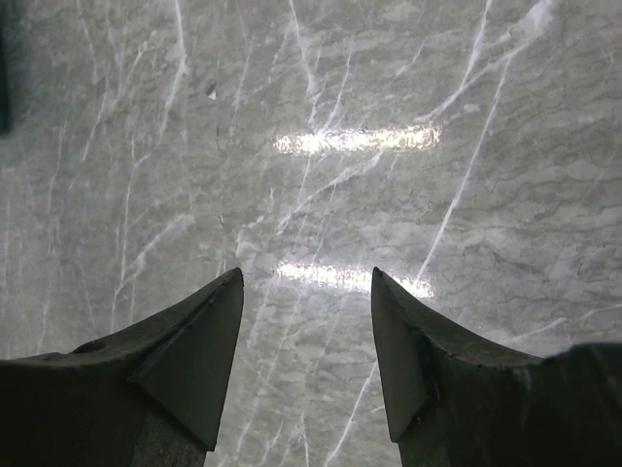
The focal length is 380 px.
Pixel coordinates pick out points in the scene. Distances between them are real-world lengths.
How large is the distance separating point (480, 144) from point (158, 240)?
0.981 ft

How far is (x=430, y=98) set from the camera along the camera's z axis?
23.5cm

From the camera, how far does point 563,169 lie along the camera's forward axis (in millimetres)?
208

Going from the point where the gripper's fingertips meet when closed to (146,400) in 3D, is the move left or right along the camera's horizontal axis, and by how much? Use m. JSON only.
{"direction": "left", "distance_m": 0.026}

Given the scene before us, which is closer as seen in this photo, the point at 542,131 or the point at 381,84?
the point at 542,131

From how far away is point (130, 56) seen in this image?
352 millimetres

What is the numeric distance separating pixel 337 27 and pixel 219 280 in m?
0.205

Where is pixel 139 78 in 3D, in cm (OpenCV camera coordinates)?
(-16.6, -14.2, 35.1)

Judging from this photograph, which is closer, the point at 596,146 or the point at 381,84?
the point at 596,146

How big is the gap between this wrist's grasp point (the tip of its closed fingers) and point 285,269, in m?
0.160

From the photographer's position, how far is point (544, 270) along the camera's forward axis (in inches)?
8.68

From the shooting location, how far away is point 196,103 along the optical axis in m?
0.323

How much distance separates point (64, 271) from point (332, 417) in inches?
14.74

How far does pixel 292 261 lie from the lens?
303 mm

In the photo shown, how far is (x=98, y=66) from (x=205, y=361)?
0.387 m

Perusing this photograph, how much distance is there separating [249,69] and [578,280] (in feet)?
0.866

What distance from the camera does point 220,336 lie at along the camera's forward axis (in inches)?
4.55

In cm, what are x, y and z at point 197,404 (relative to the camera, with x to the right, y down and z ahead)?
(-3.0, 4.3, 9.6)

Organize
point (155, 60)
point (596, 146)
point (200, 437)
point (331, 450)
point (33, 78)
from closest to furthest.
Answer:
point (200, 437) → point (596, 146) → point (331, 450) → point (155, 60) → point (33, 78)

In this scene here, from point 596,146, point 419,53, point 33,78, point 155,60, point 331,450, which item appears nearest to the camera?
point 596,146

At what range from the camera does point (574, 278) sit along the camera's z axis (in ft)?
0.702

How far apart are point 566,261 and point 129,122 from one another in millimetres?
377

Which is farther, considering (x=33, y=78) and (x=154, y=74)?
(x=33, y=78)

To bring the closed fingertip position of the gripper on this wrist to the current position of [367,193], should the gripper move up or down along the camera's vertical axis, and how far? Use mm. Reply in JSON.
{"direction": "up", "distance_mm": 45}

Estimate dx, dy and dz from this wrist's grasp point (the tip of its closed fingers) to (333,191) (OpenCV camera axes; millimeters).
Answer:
(16, -48, 127)

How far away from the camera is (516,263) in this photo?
0.227 metres

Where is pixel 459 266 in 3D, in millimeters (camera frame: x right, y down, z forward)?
(90, 22, 243)
